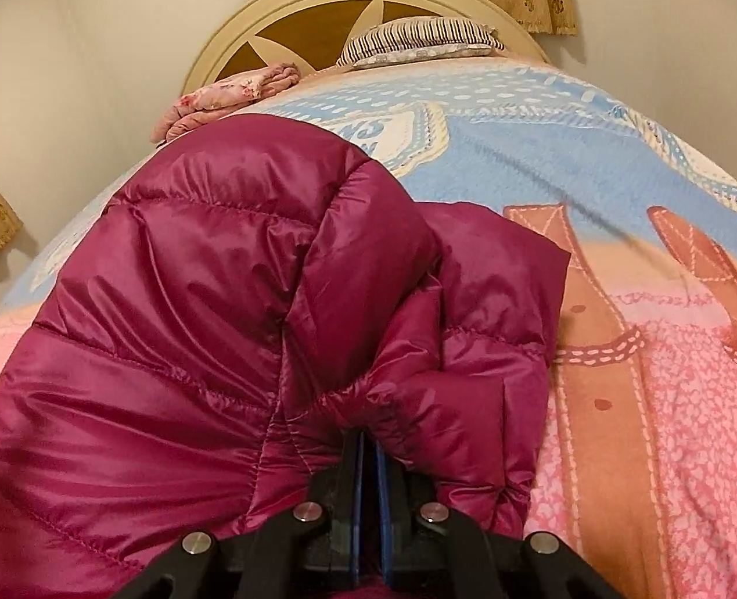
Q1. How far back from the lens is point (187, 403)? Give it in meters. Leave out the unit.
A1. 0.106

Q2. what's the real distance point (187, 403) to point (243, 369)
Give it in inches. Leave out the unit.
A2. 0.9

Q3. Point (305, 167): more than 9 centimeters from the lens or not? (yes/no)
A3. yes

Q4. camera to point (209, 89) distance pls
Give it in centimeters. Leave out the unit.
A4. 108.2

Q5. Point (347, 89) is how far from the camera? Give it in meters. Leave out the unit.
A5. 0.764

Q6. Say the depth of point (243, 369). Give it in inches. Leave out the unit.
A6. 4.5

